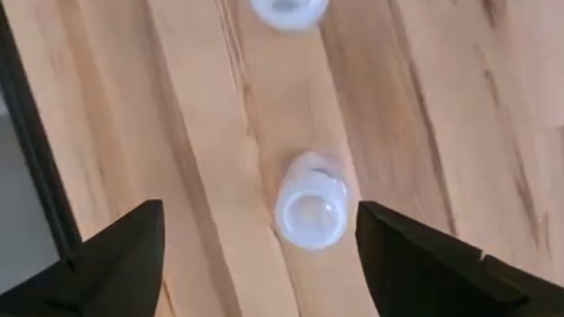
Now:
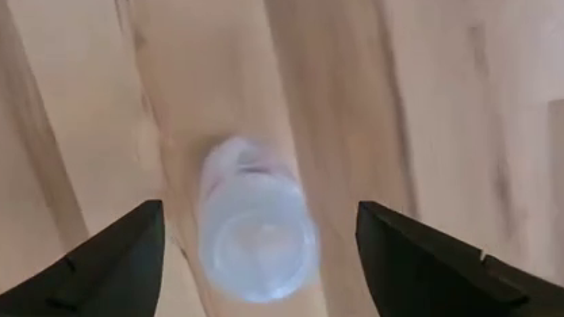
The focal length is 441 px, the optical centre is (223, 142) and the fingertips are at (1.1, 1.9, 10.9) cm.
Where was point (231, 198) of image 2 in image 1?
[295, 186]
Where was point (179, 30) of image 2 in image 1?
[271, 82]
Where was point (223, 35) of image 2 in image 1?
[300, 84]
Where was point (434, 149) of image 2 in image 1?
[462, 162]
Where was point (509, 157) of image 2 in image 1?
[527, 170]
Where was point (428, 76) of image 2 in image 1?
[452, 109]
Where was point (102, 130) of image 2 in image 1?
[222, 148]
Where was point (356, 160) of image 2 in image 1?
[399, 170]
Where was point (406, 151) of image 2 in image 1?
[439, 163]
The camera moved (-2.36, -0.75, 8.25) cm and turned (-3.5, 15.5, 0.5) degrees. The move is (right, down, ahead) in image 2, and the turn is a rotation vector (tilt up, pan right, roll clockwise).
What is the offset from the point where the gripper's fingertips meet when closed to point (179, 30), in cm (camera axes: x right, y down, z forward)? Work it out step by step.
Match in image 1: (271, 82)
Lens distortion: small
With the camera's turn undone = (271, 82) rotated by (3.5, -15.5, -0.5) degrees = (150, 54)
Parallax in x = 150 - 179 = -29 px
Pixels from centre = 150 - 223 = -73 px
Depth = (focal length · move right - pixels from centre · move ahead) / parallax = (441 · (-2.36) - (-73) · 8.25) / (-29) = (-1040.76 - (-602.25)) / (-29) = -438.51 / (-29) = 15.1 cm
Right of the camera = (x - centre x) · depth / focal length = (179 - 223) · 15.1 / 441 = -1.5 cm
Down from the camera = (y - centre y) · depth / focal length = (30 - 142) · 15.1 / 441 = -3.8 cm
Offset = (right, down, depth) - fingertips = (-1.5, -3.8, 15.1) - (1.1, 1.9, 10.9) = (-2.6, -5.7, 4.2) cm
Would the fingertips close on that exact spot? no
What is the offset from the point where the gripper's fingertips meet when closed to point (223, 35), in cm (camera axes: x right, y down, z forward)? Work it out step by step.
Match in image 1: (300, 84)
Lens distortion: small
With the camera's turn undone = (300, 84) rotated by (3.5, -15.5, -0.5) degrees = (179, 57)
Parallax in x = 179 - 223 = -44 px
Pixels from centre = 179 - 223 = -44 px
Depth = (focal length · move right - pixels from centre · move ahead) / parallax = (441 · (-2.36) - (-44) · 8.25) / (-44) = (-1040.76 - (-363)) / (-44) = -677.76 / (-44) = 15.4 cm
Right of the camera = (x - centre x) · depth / focal length = (223 - 223) · 15.4 / 441 = 0.0 cm
Down from the camera = (y - centre y) · depth / focal length = (35 - 142) · 15.4 / 441 = -3.7 cm
Offset = (right, down, depth) - fingertips = (0.0, -3.7, 15.4) - (1.1, 1.9, 10.9) = (-1.1, -5.6, 4.5) cm
Would the fingertips close on that exact spot? no
